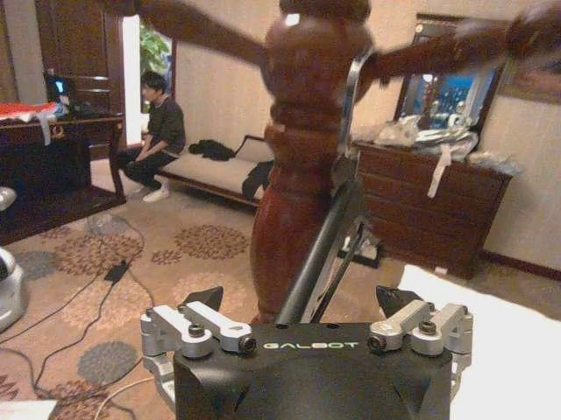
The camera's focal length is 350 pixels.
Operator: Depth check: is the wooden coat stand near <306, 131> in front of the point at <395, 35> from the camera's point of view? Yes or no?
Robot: Yes.
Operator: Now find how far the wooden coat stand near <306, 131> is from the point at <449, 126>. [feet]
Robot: 10.1
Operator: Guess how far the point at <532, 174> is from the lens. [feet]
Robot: 9.4
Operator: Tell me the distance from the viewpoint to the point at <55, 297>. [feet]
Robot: 6.3
